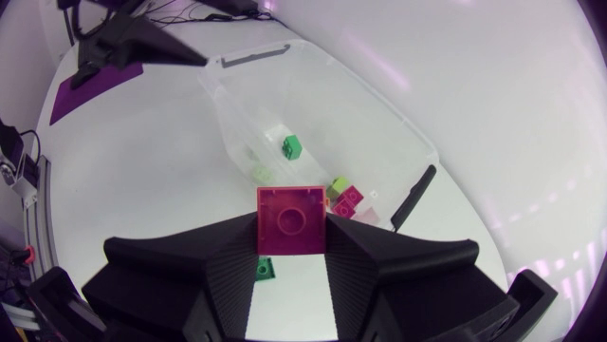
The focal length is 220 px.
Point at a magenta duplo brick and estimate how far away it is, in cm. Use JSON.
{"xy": [291, 220], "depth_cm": 9.8}
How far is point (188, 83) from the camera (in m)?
0.462
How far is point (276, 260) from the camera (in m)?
0.291
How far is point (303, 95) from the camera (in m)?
0.366
